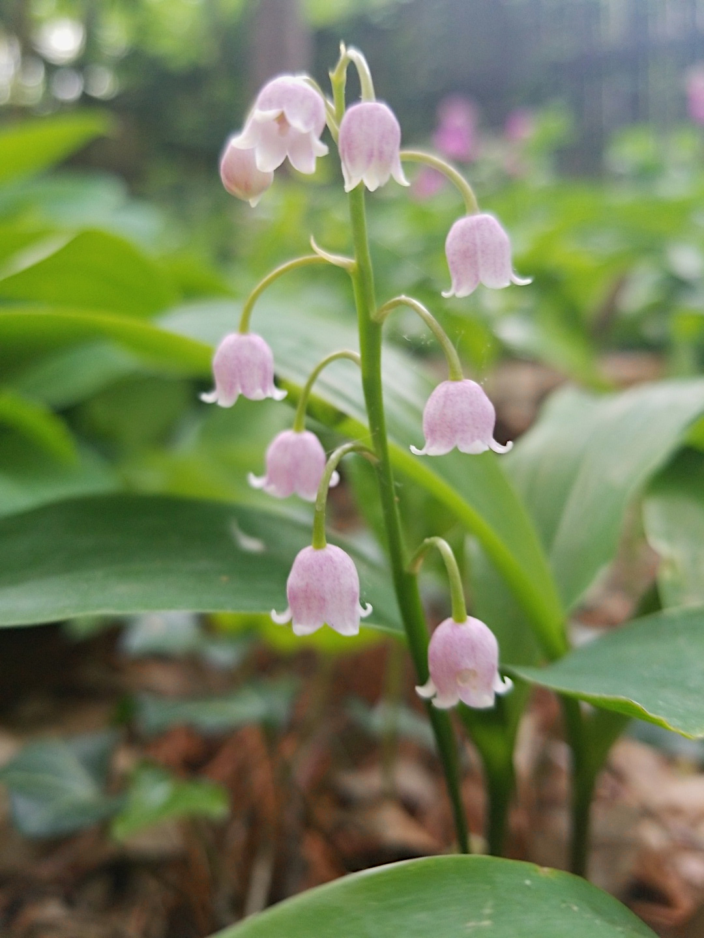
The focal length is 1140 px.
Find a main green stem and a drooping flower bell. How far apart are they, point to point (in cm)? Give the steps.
Main green stem: pixel (392, 505), depth ≈ 10.8 cm
Drooping flower bell: pixel (459, 420), depth ≈ 10.0 cm
Gap across the image ≈ 1.0 cm
Depth gap = 10.8 - 10.0 = 0.8 cm
Total distance = sqrt(gap across the image^2 + depth gap^2) = sqrt(1.0^2 + 0.8^2) = 1.3 cm
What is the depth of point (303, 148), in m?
0.100
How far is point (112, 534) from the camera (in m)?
0.128
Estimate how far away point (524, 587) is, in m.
0.126
